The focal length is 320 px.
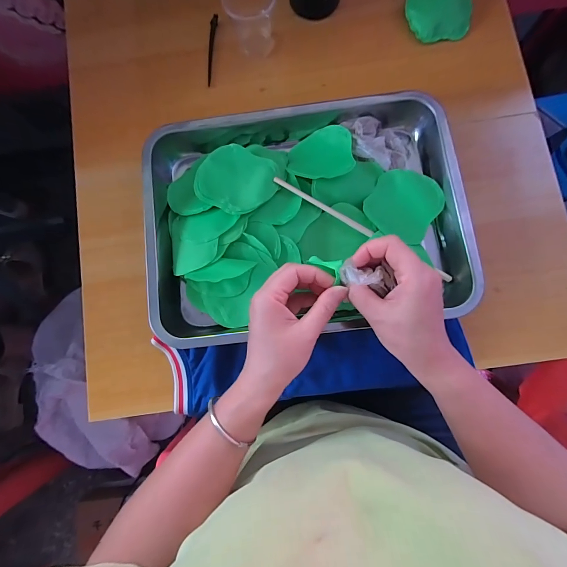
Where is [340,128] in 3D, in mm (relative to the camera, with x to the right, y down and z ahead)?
(69, -190, 394)

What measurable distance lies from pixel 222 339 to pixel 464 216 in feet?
0.972

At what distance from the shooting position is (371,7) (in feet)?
1.521

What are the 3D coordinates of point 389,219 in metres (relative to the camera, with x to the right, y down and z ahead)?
(0.120, -0.073, 0.365)

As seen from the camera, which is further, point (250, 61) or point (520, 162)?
point (250, 61)

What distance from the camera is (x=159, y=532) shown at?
25.5cm

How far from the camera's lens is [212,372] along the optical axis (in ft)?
1.180

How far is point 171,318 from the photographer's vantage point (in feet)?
1.140

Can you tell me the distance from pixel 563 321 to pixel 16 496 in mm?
1029

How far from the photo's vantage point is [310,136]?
0.408 m

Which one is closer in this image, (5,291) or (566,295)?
(566,295)

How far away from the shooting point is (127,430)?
584mm

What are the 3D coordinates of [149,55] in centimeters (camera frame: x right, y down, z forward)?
(-23.1, -39.1, 54.3)

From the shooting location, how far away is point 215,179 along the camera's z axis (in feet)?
1.203

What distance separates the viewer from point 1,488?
634 millimetres

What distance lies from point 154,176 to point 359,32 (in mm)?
353

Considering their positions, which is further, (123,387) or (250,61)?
(250,61)

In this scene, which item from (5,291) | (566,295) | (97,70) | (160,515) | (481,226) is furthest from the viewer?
(5,291)

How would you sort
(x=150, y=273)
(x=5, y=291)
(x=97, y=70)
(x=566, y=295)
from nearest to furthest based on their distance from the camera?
(x=150, y=273) < (x=566, y=295) < (x=97, y=70) < (x=5, y=291)

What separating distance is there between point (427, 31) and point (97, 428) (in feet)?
2.654

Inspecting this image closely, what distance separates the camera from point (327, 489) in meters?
0.208

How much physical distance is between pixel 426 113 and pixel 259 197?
231 millimetres

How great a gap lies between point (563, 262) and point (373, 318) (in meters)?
0.280
